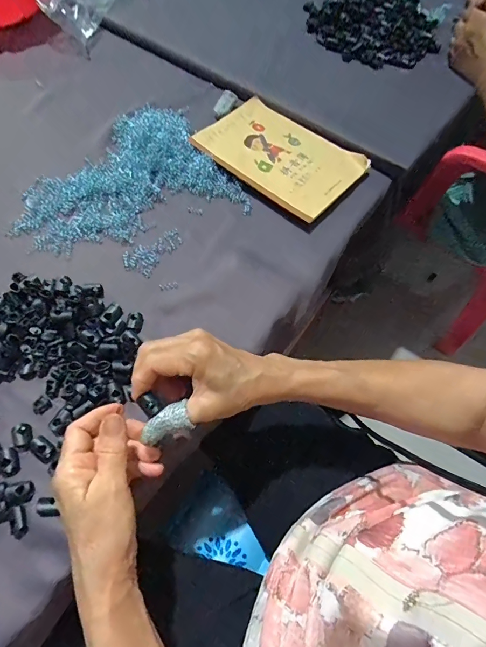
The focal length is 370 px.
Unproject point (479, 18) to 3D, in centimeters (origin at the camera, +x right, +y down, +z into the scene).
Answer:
(35.7, -46.2, 55.8)

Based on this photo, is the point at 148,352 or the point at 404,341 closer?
the point at 148,352

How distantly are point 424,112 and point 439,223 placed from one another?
0.712 ft

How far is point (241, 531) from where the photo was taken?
0.453 meters

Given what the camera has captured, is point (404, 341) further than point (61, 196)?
Yes

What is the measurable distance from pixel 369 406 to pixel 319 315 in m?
0.698

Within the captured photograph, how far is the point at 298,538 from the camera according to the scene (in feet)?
1.053

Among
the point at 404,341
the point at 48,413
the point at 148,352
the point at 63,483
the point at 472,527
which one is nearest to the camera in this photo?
the point at 472,527

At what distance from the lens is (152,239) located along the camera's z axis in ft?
1.452

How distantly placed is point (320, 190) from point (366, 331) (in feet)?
2.001

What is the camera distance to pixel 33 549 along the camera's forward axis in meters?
0.291

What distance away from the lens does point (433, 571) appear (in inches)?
9.25

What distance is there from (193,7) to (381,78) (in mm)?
537

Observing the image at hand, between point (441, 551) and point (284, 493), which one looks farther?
point (284, 493)

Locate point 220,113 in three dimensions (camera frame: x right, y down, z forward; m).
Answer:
(-0.034, -0.317, 0.559)

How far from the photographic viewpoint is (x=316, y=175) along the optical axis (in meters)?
0.494

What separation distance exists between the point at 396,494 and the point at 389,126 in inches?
29.33

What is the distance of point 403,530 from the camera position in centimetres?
26.4

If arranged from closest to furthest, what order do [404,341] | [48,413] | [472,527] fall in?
[472,527] → [48,413] → [404,341]

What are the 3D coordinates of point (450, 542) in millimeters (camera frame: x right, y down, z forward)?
(134, 142, 238)

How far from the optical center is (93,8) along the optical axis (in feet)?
2.110

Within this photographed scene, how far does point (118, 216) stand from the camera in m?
0.452

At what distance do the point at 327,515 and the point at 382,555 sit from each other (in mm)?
80
